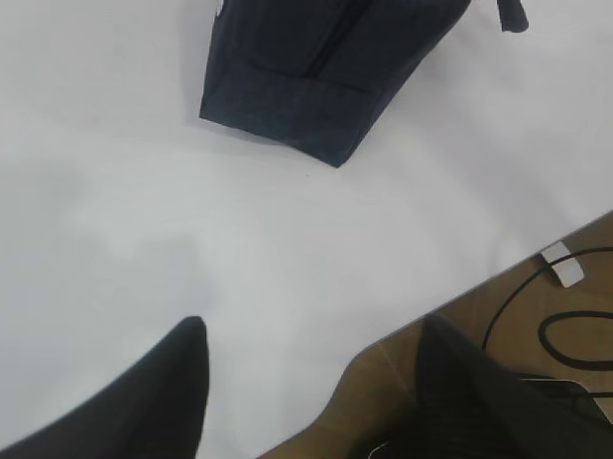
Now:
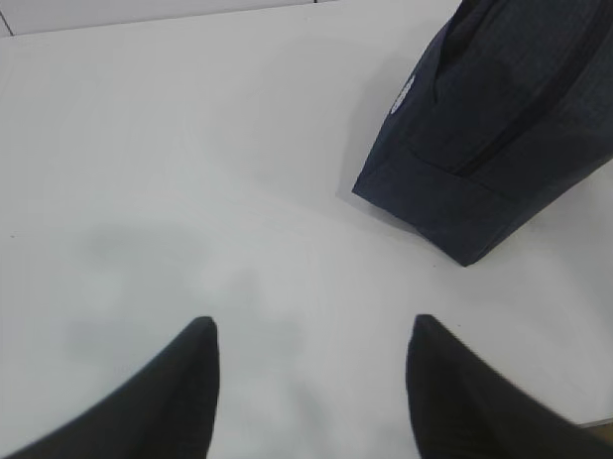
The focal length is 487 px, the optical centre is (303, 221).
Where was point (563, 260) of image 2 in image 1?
[428, 134]
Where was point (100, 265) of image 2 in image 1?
out of view
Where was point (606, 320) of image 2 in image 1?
[475, 183]
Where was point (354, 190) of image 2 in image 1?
[202, 115]
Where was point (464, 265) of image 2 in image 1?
[337, 166]
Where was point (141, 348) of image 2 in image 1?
[9, 361]
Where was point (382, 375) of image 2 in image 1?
[282, 303]
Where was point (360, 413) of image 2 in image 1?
[269, 348]
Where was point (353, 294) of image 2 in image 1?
[233, 229]
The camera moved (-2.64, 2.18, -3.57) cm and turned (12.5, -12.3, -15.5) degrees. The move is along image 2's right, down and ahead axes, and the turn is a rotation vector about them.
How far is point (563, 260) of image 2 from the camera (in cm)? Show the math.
Same point in image 1: (428, 134)
Lens distortion: small
Without the rotation = (428, 134) rotated by (-12.5, 12.3, 15.5) degrees = (552, 292)
Parallax in y = 292 - 260 = 32 px
Pixels from centre = 292 - 221 = 71 px
Depth = (focal length · move down - pixels from centre · move ahead) / parallax = (487 · 2.18 - 71 · (-3.57)) / 32 = (1061.66 - (-253.47)) / 32 = 1315.13 / 32 = 41.1 cm
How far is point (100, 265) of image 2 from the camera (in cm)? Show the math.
Same point in image 1: out of view, so can't triangulate
Estimated depth ≈ 42.1 cm
